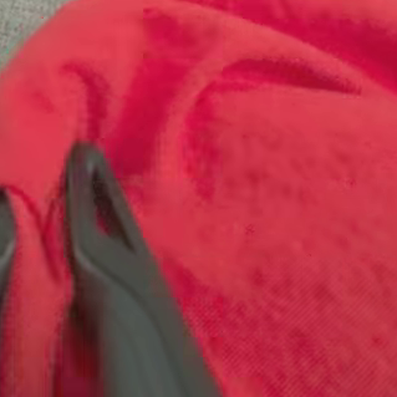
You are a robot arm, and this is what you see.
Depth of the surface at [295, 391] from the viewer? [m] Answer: 0.114 m.
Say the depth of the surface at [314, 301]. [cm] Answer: 11.6 cm.
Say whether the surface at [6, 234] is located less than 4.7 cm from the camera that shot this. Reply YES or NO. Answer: NO.
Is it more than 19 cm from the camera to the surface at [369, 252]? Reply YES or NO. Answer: NO.
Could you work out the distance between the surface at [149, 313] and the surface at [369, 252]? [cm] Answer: 5.7 cm.
